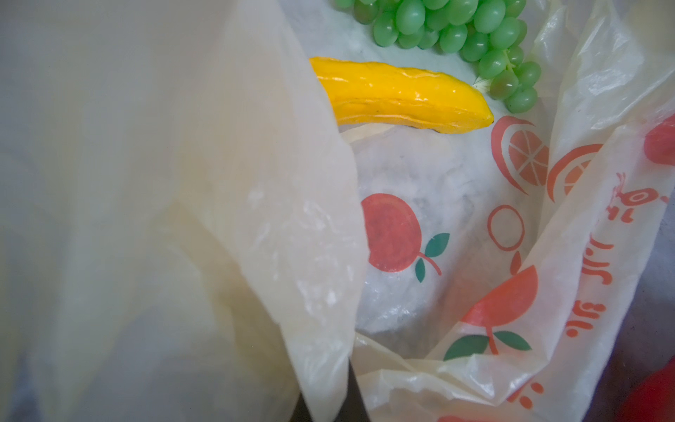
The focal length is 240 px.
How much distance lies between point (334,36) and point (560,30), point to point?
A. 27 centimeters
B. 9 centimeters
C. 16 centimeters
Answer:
C. 16 centimeters
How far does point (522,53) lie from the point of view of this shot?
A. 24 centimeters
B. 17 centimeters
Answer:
B. 17 centimeters
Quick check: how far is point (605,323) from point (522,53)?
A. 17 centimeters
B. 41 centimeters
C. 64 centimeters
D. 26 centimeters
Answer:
A. 17 centimeters
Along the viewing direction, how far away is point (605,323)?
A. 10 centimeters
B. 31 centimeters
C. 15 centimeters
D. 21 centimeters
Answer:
A. 10 centimeters
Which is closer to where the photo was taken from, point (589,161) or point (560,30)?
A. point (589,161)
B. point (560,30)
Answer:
A. point (589,161)
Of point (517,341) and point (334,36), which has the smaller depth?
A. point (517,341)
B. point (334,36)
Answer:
A. point (517,341)
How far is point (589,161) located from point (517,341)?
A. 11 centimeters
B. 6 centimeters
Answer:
A. 11 centimeters
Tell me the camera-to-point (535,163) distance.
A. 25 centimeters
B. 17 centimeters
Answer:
B. 17 centimeters
